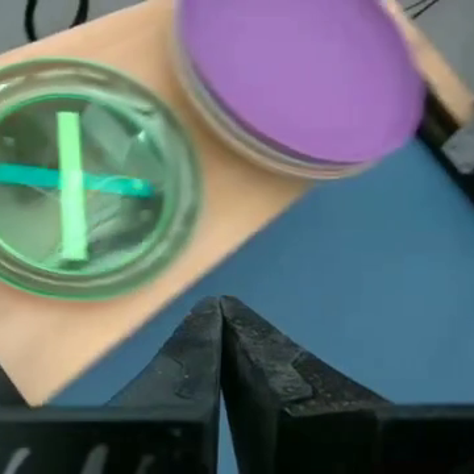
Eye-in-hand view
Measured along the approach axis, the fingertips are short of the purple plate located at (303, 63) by 21.0 centimeters.
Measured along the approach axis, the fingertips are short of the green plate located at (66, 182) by 13.9 centimeters.
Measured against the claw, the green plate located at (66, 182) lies left.
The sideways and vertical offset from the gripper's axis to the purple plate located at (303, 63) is 6.6 centimeters right and 7.0 centimeters up.
